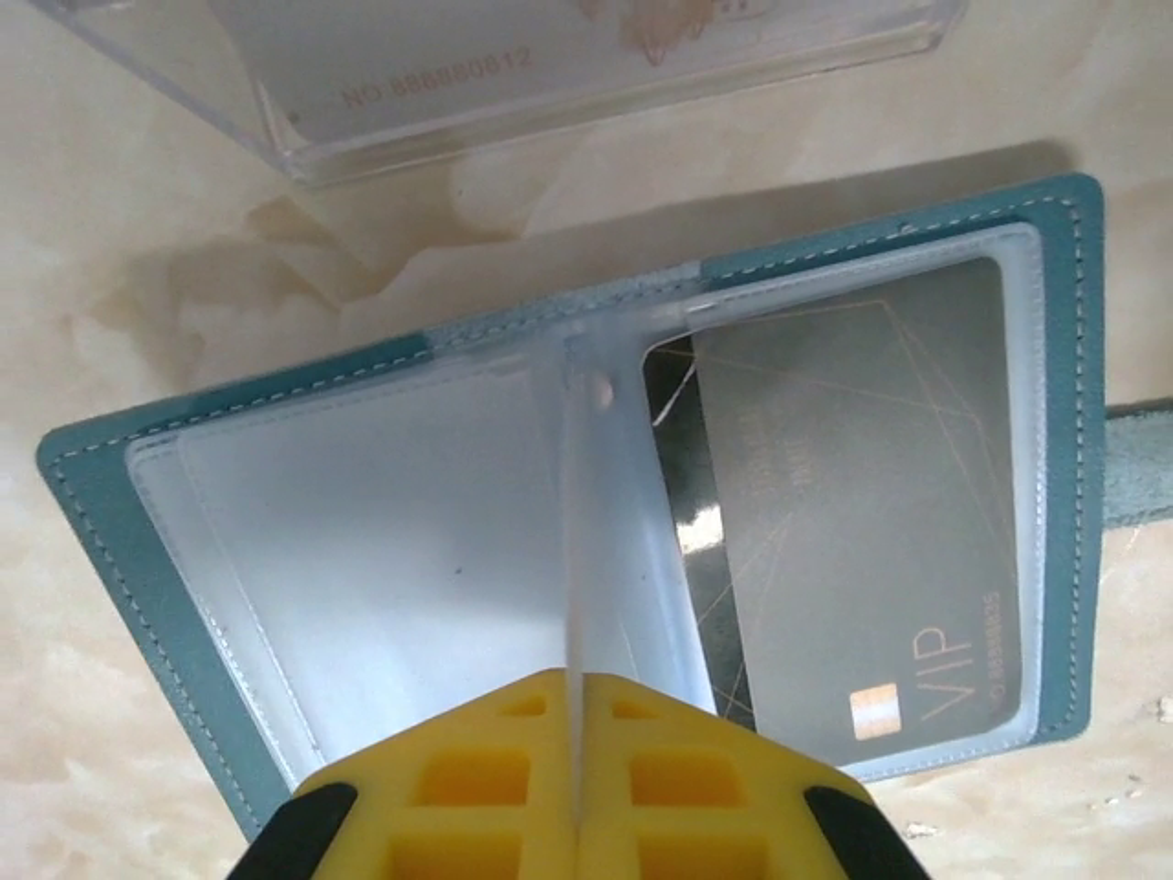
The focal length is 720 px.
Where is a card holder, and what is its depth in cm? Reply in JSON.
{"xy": [352, 541], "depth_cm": 12.5}
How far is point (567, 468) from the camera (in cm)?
12.0
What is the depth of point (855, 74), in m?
0.105
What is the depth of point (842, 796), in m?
0.062
